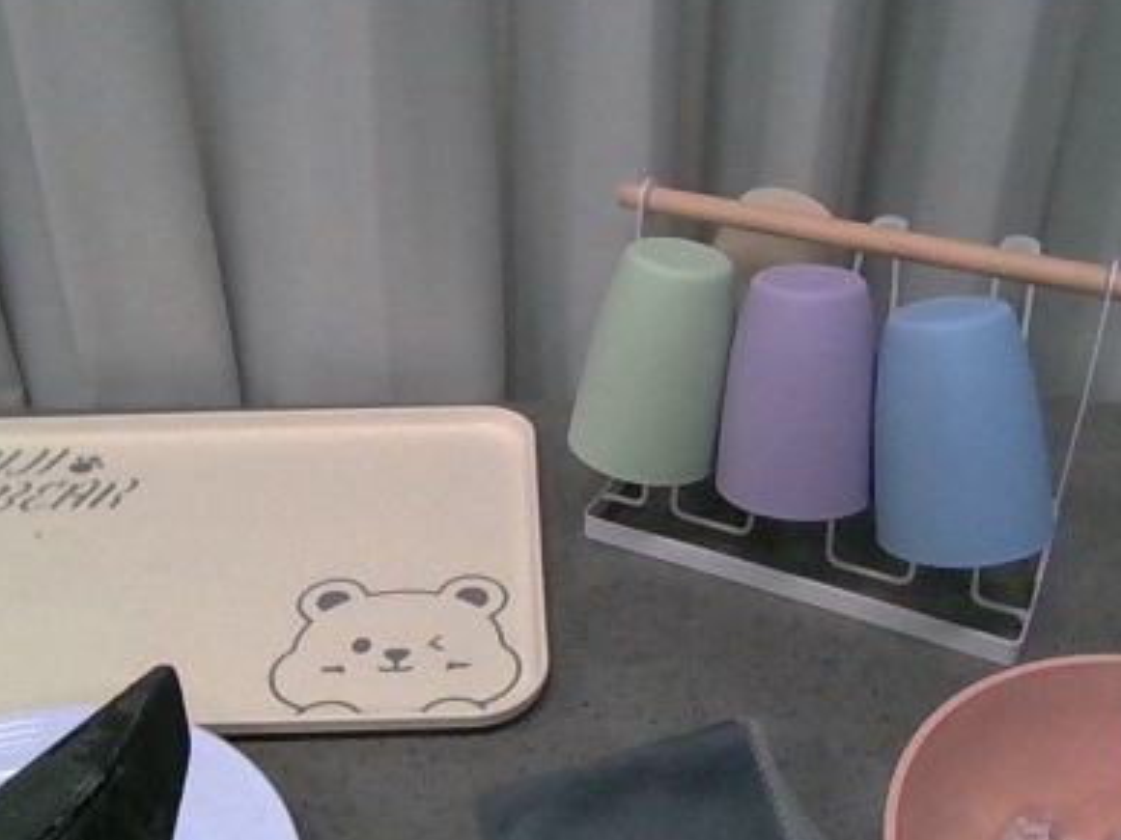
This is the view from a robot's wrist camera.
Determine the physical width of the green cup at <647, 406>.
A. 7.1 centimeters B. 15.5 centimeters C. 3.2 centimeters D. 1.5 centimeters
A.
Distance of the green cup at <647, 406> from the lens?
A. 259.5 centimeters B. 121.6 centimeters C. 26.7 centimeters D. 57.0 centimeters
D.
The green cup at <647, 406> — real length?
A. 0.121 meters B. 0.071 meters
A.
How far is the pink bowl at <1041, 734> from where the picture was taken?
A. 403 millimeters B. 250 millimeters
A.
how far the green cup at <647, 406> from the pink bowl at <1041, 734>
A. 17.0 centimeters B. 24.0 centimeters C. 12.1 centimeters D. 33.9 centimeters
B.
